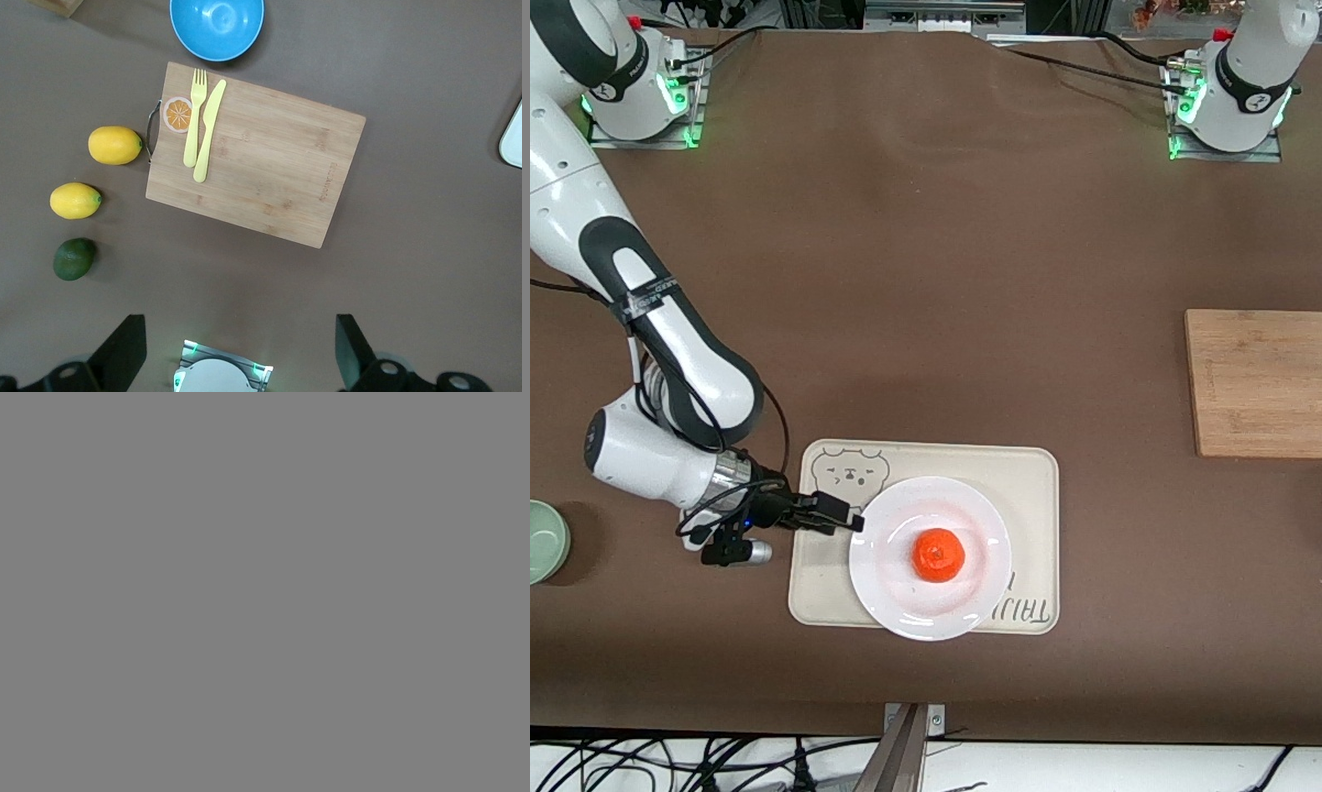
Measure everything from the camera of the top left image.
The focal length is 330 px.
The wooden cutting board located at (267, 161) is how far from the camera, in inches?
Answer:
Along the camera's viewing axis, the wooden cutting board located at (267, 161) is 21.5 in out.
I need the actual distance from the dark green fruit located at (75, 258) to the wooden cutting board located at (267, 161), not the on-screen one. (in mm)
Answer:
The segment joining the dark green fruit located at (75, 258) and the wooden cutting board located at (267, 161) has a length of 389 mm.
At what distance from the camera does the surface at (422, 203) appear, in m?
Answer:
The distance from the camera to the surface at (422, 203) is 0.554 m.
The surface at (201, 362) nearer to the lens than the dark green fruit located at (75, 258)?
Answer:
No.
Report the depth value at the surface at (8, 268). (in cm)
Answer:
From the lens, the surface at (8, 268) is about 66.5 cm away.
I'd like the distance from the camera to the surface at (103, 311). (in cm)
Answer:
From where the picture was taken, the surface at (103, 311) is about 67.3 cm away.
